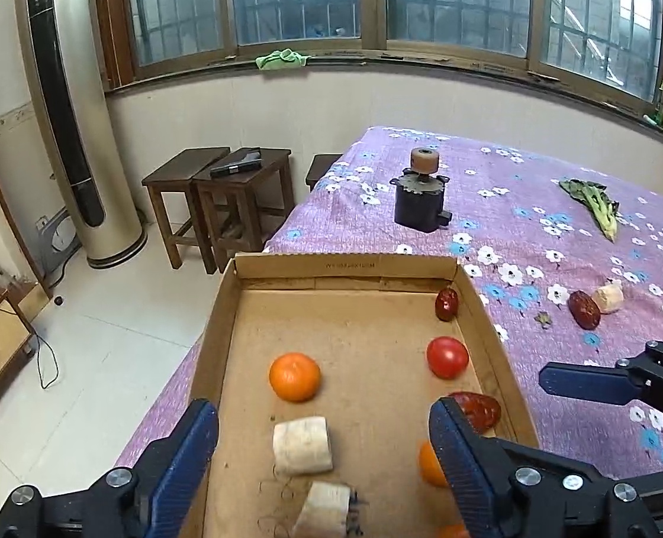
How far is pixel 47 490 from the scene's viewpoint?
2.459 ft

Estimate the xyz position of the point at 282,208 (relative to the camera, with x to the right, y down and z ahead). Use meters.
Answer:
(-0.229, -0.282, 1.684)

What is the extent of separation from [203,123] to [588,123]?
5.341 ft

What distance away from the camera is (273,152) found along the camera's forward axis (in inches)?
58.06

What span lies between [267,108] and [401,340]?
1.40m

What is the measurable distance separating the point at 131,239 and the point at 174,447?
1.98 m

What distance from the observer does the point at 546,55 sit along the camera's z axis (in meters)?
1.12

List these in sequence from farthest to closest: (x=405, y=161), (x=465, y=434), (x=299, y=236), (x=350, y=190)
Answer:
(x=405, y=161), (x=350, y=190), (x=299, y=236), (x=465, y=434)

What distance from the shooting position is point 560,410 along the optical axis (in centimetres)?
22.8

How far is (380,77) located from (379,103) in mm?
107

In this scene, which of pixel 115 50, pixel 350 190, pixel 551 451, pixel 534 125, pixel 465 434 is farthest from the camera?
pixel 115 50

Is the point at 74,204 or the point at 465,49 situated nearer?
the point at 465,49

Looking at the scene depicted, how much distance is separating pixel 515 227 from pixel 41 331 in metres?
1.86

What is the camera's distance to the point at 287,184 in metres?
1.57

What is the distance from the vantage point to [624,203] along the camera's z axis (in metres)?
0.53

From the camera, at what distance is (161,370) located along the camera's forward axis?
1182mm

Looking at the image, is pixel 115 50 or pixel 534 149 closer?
pixel 534 149

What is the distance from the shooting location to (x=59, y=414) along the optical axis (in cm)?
99.2

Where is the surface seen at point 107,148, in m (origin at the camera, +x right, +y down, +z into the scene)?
(-1.086, -0.625, 1.486)

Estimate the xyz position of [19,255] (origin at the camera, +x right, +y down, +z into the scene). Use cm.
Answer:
(-155.6, -12.3, 133.7)

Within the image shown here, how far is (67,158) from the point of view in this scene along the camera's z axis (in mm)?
1310

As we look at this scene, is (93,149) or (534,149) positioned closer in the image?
(534,149)

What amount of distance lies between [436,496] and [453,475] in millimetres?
127
